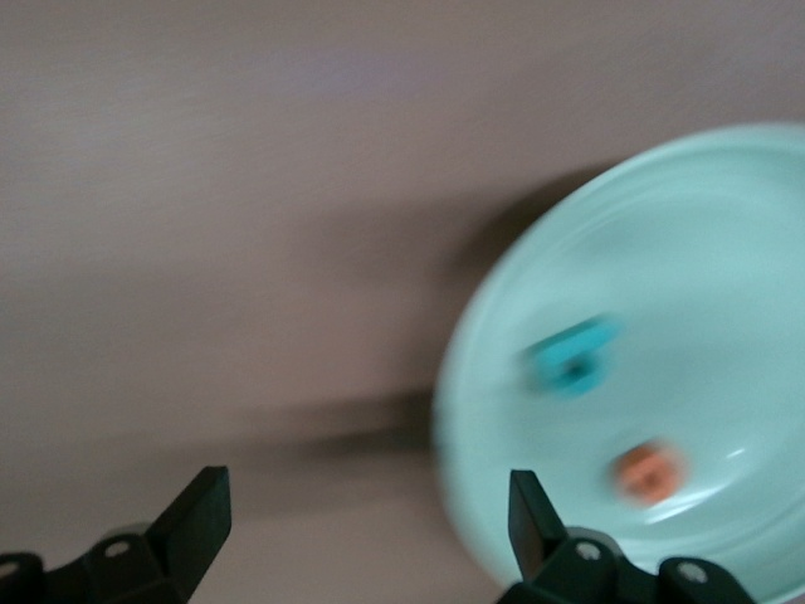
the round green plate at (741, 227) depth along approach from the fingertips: 1.1 inches.
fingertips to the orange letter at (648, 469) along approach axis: 1.5 inches.
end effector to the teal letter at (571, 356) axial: 1.1 inches.
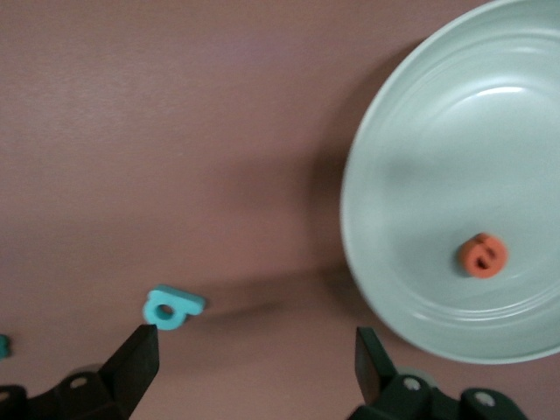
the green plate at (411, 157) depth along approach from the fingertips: 1.4 inches.
